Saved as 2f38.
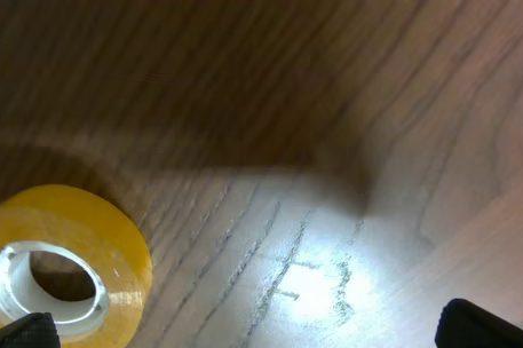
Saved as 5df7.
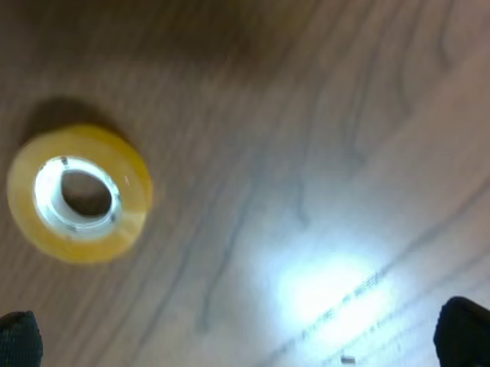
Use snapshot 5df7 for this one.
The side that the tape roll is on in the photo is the left.
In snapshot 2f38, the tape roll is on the left.
